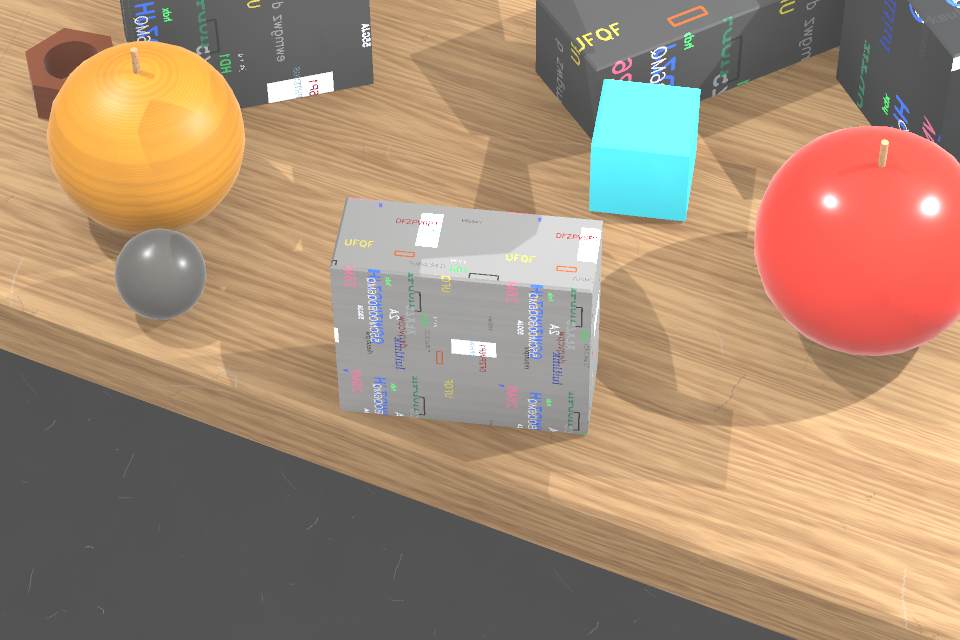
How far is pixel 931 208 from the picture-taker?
87.4cm

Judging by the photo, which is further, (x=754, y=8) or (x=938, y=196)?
(x=754, y=8)

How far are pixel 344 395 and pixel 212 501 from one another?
2.748 ft

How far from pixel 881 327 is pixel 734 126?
0.141 metres

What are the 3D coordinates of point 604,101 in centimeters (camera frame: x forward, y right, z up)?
(95.5, 4.4, 7.7)

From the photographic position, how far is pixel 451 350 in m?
0.875

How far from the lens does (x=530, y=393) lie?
2.906ft

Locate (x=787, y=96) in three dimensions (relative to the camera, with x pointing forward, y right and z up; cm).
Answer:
(100.6, 11.5, 8.3)

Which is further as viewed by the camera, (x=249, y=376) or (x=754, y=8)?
(x=754, y=8)

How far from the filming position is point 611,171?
949mm

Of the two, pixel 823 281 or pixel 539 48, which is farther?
pixel 539 48

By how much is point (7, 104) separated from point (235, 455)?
2.492ft

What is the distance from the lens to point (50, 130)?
93.6 cm

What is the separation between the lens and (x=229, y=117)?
3.066 feet

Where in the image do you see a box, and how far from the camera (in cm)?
(467, 314), 86.1 cm

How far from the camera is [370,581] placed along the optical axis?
1.680 m

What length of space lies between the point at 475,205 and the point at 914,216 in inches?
6.81

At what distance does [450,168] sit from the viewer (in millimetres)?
983
